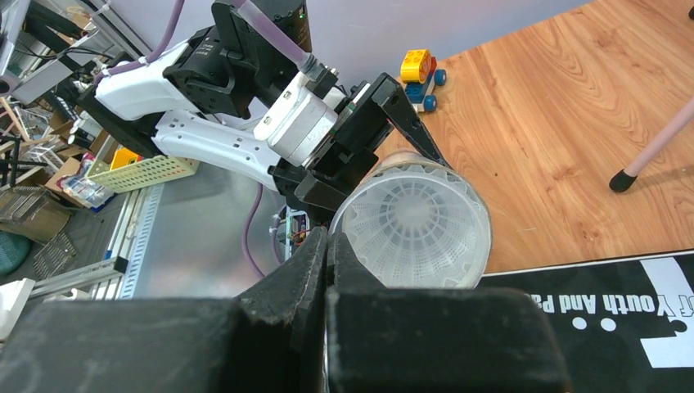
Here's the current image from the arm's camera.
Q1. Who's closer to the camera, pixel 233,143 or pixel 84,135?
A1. pixel 233,143

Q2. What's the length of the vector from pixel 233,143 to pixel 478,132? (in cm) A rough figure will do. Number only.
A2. 37

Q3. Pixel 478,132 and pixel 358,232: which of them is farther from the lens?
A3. pixel 478,132

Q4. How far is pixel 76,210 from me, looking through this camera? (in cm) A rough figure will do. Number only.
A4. 258

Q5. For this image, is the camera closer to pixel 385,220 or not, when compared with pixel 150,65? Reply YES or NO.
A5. YES

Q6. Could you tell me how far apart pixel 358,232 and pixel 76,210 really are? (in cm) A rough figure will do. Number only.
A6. 313

